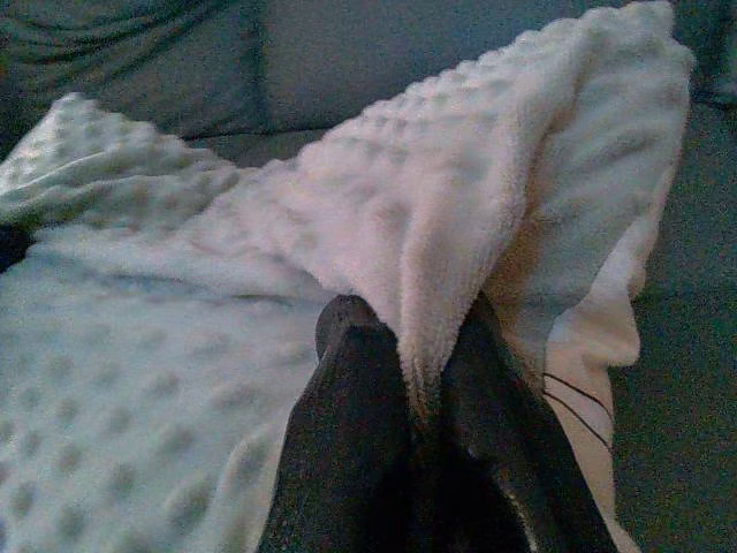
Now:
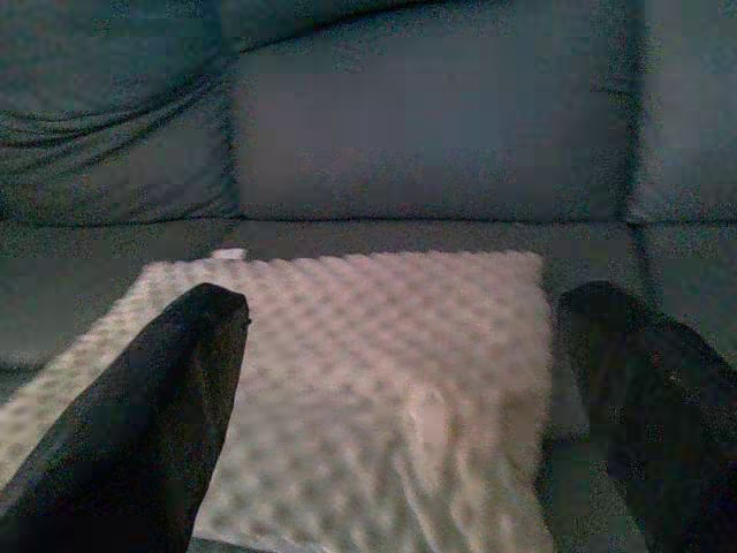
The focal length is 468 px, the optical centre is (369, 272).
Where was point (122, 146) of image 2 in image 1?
[147, 57]
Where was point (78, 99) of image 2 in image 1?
[101, 3]
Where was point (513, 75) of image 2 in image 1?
out of view
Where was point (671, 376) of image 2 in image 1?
on the gripper
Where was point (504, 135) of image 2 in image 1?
out of view
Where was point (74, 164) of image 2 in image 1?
[98, 79]
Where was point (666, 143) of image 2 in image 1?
out of view
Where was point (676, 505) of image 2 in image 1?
on the gripper
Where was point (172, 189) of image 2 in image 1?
[198, 102]
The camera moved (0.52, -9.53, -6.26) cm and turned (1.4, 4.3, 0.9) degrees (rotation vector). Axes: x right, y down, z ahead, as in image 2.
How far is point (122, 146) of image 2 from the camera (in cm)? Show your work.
Same point in image 1: (147, 57)
Lens distortion: small
With the camera's turn undone = (147, 57) rotated by (-1.4, -4.3, -0.9) degrees = (102, 66)
Shift in y = 66 − 146 = -80 px
Pixels from centre = 66 − 272 = -206 px
Depth = (focal length × move down − pixels from centre × move ahead) ÷ shift = (468 × (-9.53) − (-206) × (-6.26)) ÷ (-80) = (-4460.04 − 1289.56) ÷ (-80) = -5749.6 ÷ (-80) = 71.9 cm
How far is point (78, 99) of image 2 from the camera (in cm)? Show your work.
Same point in image 1: (101, 3)
Lens distortion: small
With the camera's turn undone = (101, 3) rotated by (-1.4, -4.3, -0.9) degrees = (52, 10)
Shift in y = 10 − 99 = -89 px
Pixels from centre = 10 − 272 = -262 px
Depth = (focal length × move down − pixels from centre × move ahead) ÷ shift = (468 × (-9.53) − (-262) × (-6.26)) ÷ (-89) = (-4460.04 − 1640.12) ÷ (-89) = -6100.16 ÷ (-89) = 68.5 cm
